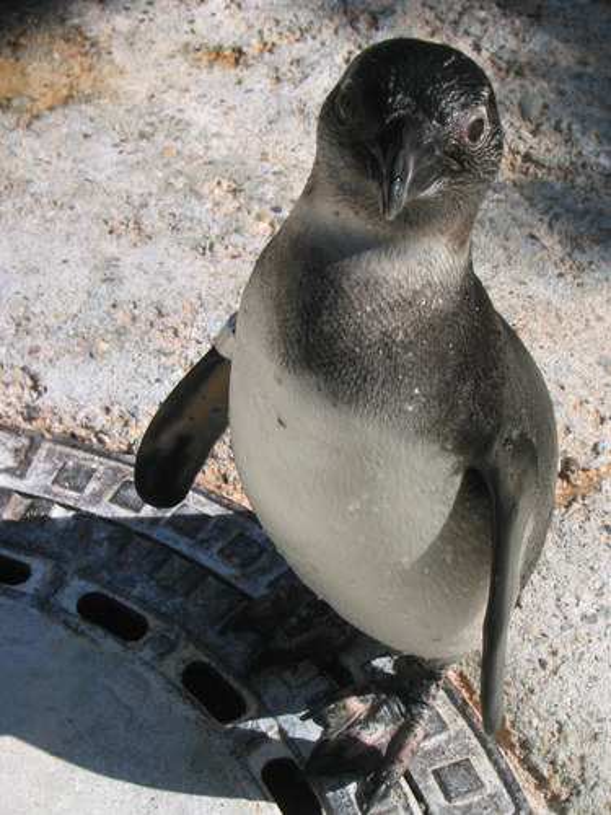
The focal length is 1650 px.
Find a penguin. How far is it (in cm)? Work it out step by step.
Location: (383, 378)
Opposite edges: (370, 46), (383, 783)
Size in the image = √((383 − 370)² + (783 − 46)²) = 737 px
Actual size ≈ 48.0 cm
Distance = focal length × actual size / size in the image = 1650 × 48.0 / 737 = 107.5 cm
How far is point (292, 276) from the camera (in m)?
1.07
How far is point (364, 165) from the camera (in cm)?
101.8
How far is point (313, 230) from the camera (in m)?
1.06
